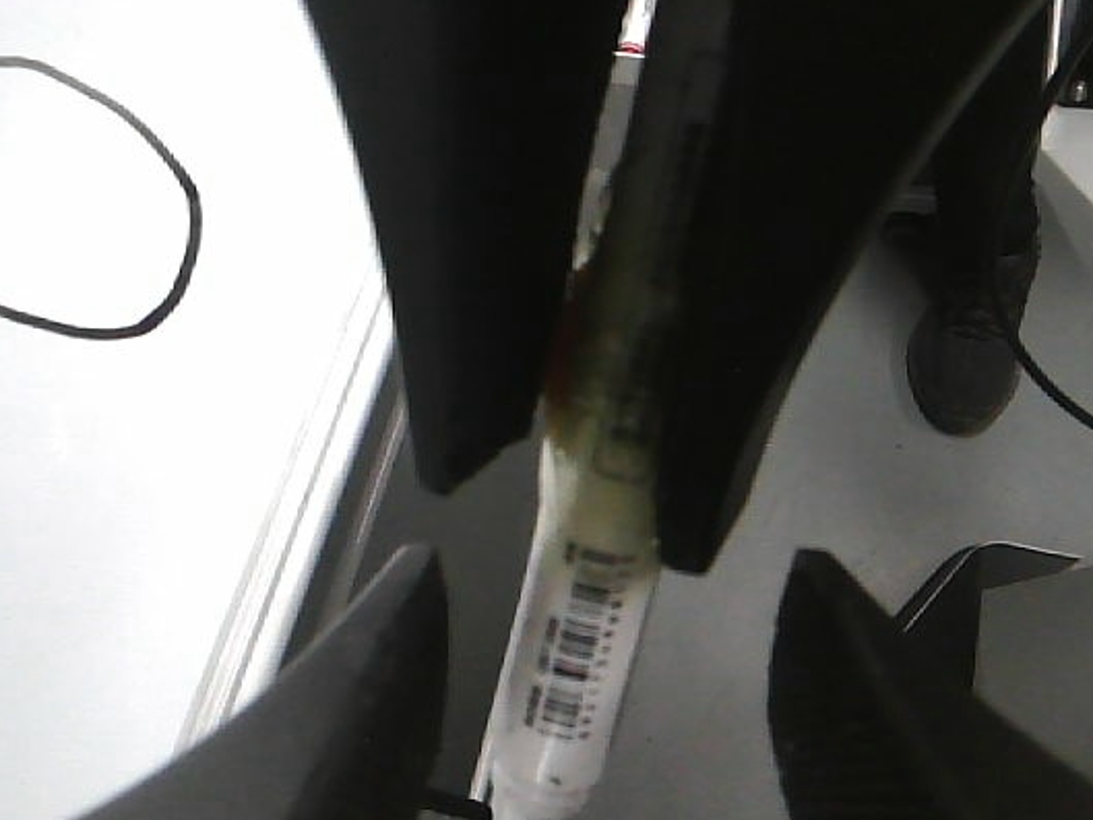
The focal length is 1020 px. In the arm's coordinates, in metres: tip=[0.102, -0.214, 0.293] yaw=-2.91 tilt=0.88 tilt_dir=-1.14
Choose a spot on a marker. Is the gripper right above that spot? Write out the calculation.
Marker: pixel (573, 653)
Where the gripper would land: (609, 620)
Gap right in the image ≈ -0.001 m
Gap up in the image ≈ -0.006 m
Image right, in the arm's axes = (cos(yaw), sin(yaw)) = (cos(-2.91), sin(-2.91)) = (-0.973, -0.230)
Image up, in the arm's axes = (-sin(yaw), cos(yaw)) = (0.230, -0.973)
Move = gap right × image right + gap up × image up = -0.001 × (-0.973, -0.230) + (-0.006) × (0.230, -0.973) = (0.000, 0.006) m
New position = tip + move = (0.102, -0.214) + (0.000, 0.006) = (0.102, -0.208) m
Distance to move = √(0.000² + 0.006²) = 0.006 m
Lined up (within 0.02 m)? 0.006 < 0.02, so yes
